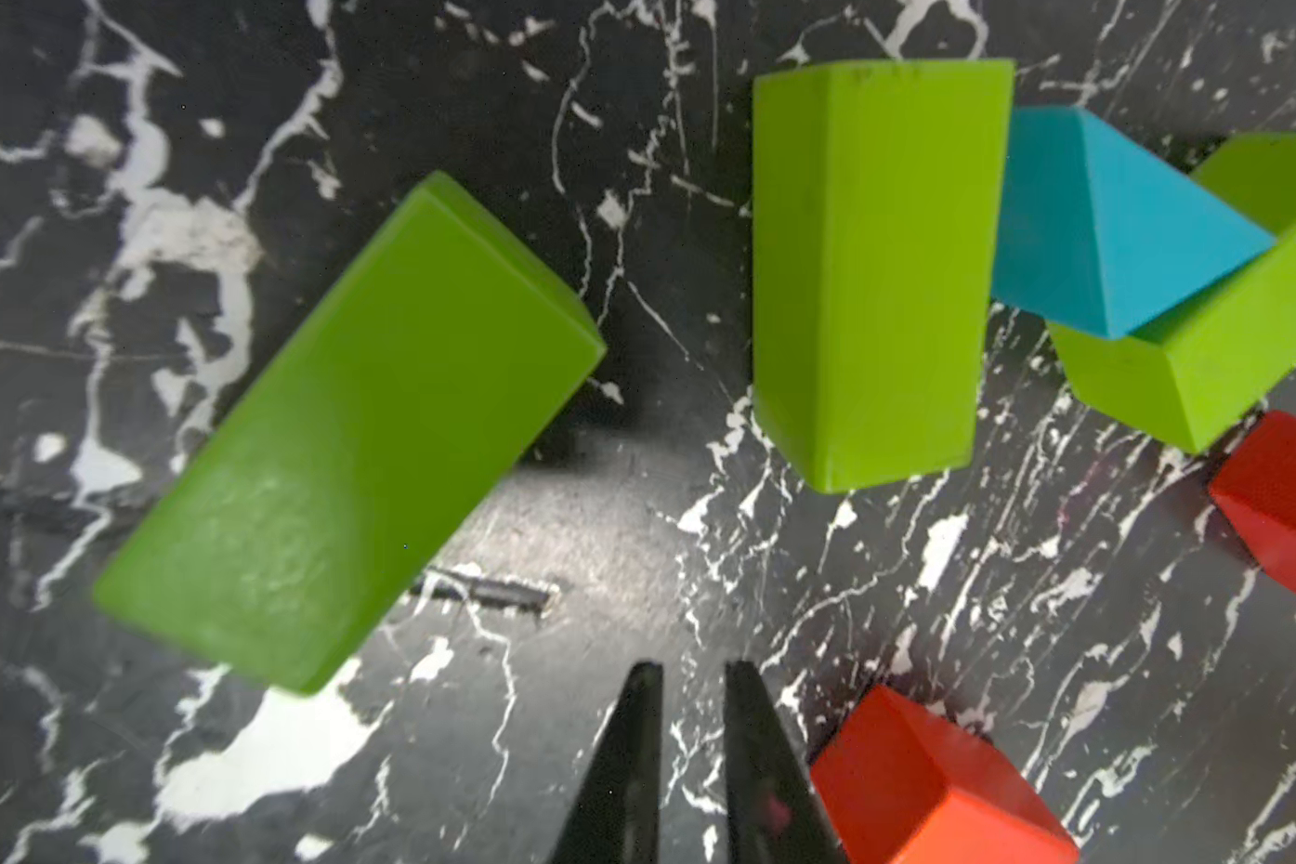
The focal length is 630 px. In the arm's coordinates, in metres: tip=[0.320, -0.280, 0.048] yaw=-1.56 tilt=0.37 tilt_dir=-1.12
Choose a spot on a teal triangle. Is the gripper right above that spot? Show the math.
Teal triangle: pixel (1099, 223)
Going straight down, the gripper lands at: (644, 563)
Error right in the image ≈ 0.066 m
Error up in the image ≈ 0.064 m
Image right, in the arm's axes = (cos(yaw), sin(yaw)) = (cos(-1.56), sin(-1.56)) = (0.011, -1.000)
Image up, in the arm's axes = (-sin(yaw), cos(yaw)) = (1.000, 0.011)
Move = error right · image right + error up · image up = 0.066 · (0.011, -1.000) + 0.064 · (1.000, 0.011) = (0.065, -0.065) m
Target = tip + move = (0.320, -0.280) + (0.065, -0.065) = (0.385, -0.345) m
Length of the move = √(0.065² + (-0.065)²) = 0.092 m
Lined up (within 0.02 m)? 0.092 ≥ 0.02, so no
